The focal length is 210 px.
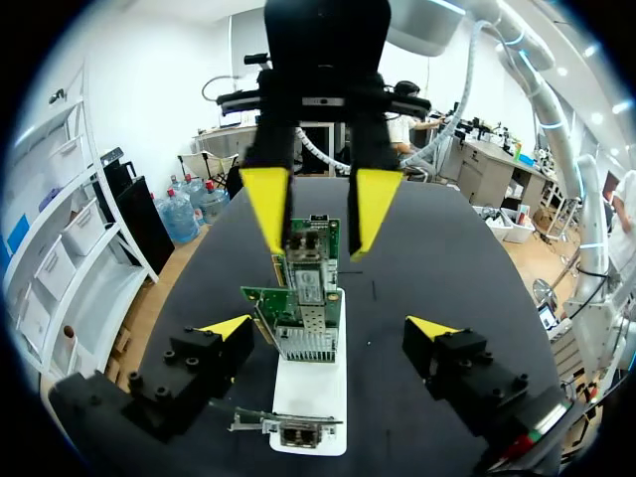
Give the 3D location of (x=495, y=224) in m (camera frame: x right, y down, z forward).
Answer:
(1.507, -0.169, 1.429)

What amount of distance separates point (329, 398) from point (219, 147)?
10.654 ft

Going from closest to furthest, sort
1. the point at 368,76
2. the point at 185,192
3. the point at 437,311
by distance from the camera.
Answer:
the point at 368,76, the point at 437,311, the point at 185,192

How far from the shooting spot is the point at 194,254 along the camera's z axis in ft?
1.186

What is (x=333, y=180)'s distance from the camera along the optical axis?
599 millimetres

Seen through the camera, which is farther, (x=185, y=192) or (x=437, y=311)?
(x=185, y=192)

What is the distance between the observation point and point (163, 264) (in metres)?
1.309

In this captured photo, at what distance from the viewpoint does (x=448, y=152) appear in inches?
73.44

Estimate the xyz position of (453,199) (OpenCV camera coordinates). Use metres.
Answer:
(0.372, -0.129, 0.529)

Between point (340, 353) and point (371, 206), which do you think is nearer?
point (371, 206)

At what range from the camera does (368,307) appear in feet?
0.922

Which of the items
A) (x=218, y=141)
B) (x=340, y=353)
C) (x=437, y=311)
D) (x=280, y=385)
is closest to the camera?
(x=280, y=385)

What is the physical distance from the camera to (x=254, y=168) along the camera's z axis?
0.109 m

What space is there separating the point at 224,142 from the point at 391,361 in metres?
3.331

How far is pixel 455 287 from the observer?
29.9 centimetres

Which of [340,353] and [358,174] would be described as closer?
[358,174]

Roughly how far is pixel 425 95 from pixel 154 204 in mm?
3412

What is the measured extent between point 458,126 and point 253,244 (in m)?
2.215

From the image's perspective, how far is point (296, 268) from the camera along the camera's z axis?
0.358 feet

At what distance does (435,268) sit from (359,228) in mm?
287

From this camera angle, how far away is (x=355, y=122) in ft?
0.376

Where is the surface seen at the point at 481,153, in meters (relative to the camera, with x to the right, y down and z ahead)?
(1.344, -0.782, 1.336)

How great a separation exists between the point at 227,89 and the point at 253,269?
3278mm
